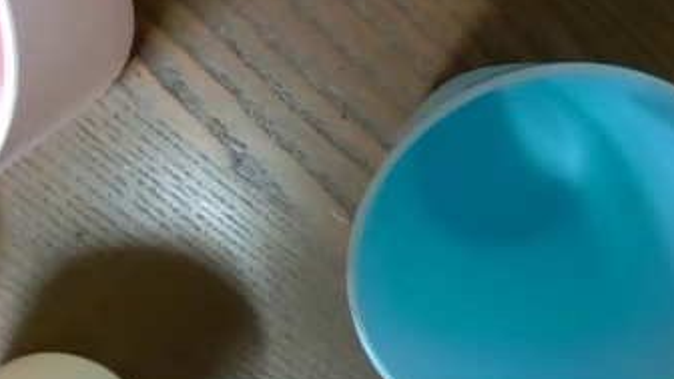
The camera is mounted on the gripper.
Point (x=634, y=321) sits 5.6 inches from the camera.
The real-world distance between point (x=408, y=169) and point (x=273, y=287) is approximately 2.3 inches.
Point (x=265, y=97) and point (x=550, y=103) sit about 3.3 inches from each other.
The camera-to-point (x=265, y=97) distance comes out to 7.8 inches.
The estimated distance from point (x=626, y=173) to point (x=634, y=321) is 1.9 inches.
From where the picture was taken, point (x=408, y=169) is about 7.7 inches away.
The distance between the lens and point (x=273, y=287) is 8.5 inches.
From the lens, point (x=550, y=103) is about 7.4 inches away.
